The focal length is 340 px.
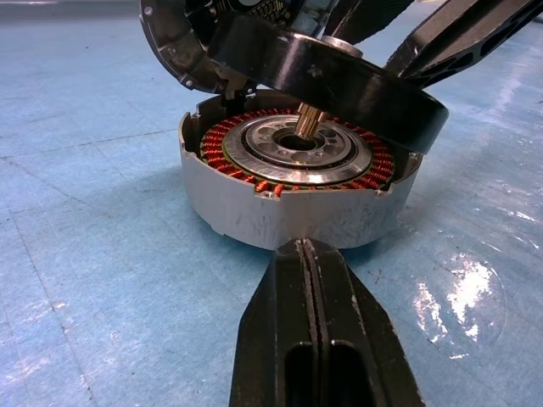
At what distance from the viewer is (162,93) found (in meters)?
0.23

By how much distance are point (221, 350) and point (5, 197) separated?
11.8 cm

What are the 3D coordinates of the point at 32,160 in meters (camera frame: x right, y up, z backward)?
(-0.118, 0.022, -0.163)

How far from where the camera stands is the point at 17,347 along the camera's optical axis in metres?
0.09

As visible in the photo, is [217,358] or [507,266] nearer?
[217,358]

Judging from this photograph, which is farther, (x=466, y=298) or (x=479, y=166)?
(x=479, y=166)

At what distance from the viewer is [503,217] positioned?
0.16 meters

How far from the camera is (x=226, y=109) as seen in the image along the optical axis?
0.14m

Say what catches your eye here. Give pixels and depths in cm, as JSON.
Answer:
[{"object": "motor housing", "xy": [288, 208], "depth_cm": 9.7}]

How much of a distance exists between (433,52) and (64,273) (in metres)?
0.14

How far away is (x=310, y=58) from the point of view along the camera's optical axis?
0.265ft

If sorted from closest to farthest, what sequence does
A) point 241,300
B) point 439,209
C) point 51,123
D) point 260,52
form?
point 260,52
point 241,300
point 439,209
point 51,123

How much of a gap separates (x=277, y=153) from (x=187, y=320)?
6.2 centimetres

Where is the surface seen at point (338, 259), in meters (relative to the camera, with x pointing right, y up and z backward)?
(0.016, -0.013, -0.080)

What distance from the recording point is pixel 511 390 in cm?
9.2

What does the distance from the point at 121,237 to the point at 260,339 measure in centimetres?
8.5

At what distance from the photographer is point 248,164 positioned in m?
0.11

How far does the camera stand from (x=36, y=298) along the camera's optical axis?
4.08 inches
